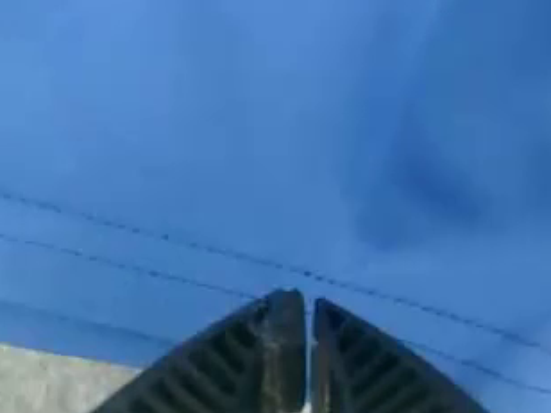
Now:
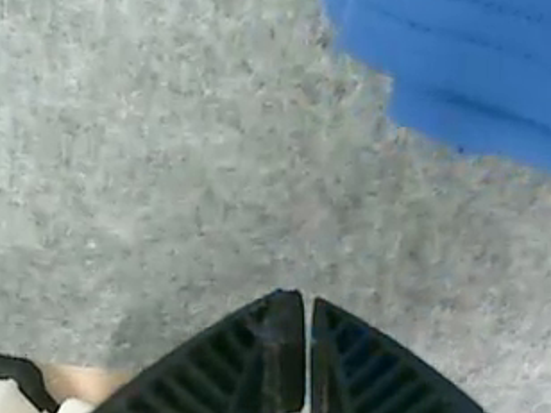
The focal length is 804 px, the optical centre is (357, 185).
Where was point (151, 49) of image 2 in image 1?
out of view
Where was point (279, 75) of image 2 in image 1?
out of view
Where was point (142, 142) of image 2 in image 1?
out of view
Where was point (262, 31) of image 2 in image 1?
out of view
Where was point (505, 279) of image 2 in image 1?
out of view
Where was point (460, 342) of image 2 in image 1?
out of view
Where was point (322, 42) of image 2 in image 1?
out of view
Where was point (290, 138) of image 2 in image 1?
out of view
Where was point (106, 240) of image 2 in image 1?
out of view
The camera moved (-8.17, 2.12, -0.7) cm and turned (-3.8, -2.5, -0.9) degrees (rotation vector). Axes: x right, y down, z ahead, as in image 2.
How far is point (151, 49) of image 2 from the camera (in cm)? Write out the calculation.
Same point in image 1: out of view, so can't triangulate
Depth by eye ~ 19.5 cm
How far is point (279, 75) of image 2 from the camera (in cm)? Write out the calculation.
Same point in image 1: out of view, so can't triangulate
Depth by eye ~ 19.6 cm
